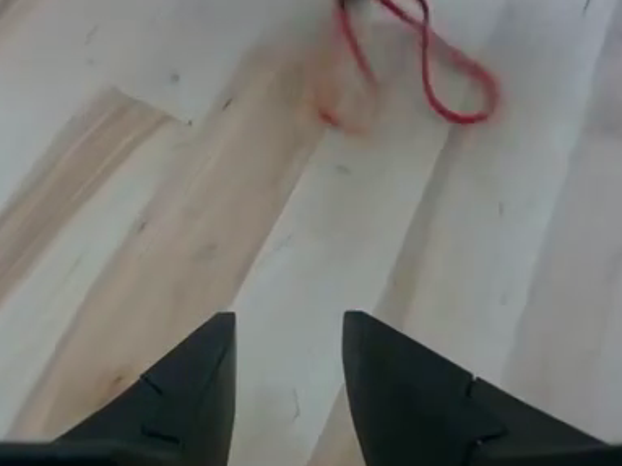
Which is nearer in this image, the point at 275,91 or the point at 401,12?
the point at 275,91

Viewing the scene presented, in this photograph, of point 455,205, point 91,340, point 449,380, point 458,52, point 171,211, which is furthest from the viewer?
point 458,52

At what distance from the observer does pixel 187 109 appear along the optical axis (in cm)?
20.0

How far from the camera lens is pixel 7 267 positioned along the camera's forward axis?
0.545 feet

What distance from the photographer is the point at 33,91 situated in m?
0.19

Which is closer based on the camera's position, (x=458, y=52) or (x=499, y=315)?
(x=499, y=315)

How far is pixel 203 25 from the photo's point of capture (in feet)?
0.71

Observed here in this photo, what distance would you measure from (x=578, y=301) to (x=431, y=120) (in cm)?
8.5

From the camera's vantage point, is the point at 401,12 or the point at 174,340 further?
the point at 401,12

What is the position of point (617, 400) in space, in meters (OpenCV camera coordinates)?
(0.101, 0.055, 0.186)

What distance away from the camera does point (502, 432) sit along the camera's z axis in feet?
0.21

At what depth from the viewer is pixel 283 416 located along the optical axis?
0.17 metres

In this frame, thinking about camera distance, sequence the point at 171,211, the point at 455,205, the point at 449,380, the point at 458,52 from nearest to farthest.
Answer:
the point at 449,380 < the point at 171,211 < the point at 455,205 < the point at 458,52

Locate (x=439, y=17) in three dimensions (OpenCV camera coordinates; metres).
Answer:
(0.055, -0.094, 0.238)

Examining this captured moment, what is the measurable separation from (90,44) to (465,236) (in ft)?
0.54

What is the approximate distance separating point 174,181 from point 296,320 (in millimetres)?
67

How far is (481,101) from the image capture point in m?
0.22

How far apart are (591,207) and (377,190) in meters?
0.08

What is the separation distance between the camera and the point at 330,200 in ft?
0.64

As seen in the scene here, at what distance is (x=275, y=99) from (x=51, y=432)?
0.469 feet

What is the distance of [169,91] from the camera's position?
0.20m

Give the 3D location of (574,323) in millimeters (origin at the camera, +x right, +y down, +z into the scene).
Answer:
(90, 32, 194)

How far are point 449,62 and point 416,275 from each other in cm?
9.7
